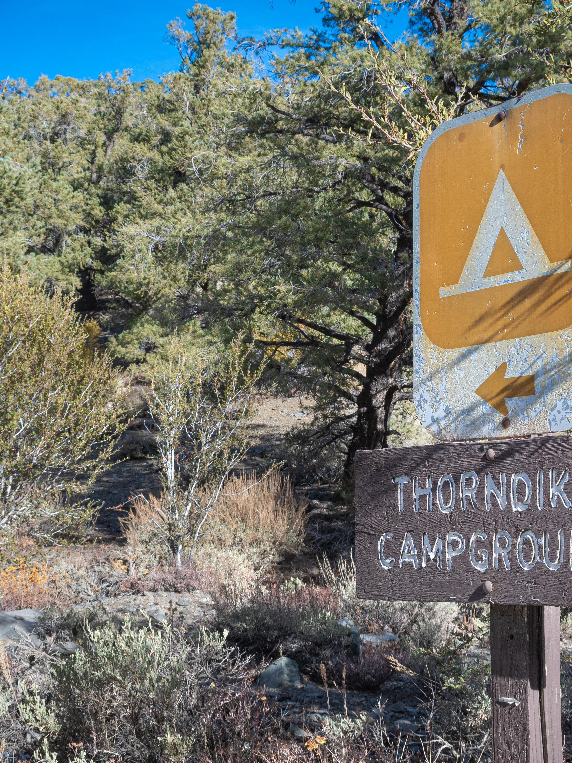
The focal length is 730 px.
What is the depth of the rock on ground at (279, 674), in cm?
488.3
